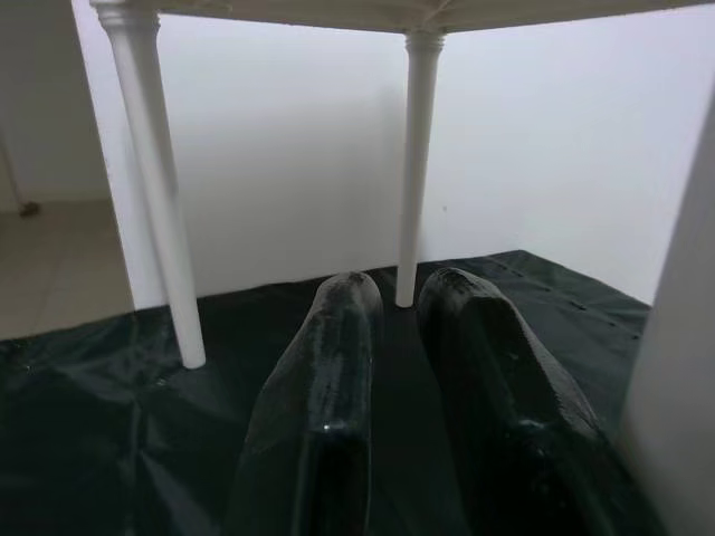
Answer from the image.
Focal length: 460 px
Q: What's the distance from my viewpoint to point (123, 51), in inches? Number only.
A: 12.2
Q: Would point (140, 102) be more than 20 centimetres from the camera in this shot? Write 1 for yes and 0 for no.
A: 1
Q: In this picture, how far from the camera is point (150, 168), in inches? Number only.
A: 13.8
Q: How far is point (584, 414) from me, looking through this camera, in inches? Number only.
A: 2.4
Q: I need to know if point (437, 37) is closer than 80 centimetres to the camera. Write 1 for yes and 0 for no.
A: 1
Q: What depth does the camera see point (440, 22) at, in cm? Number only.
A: 37.6
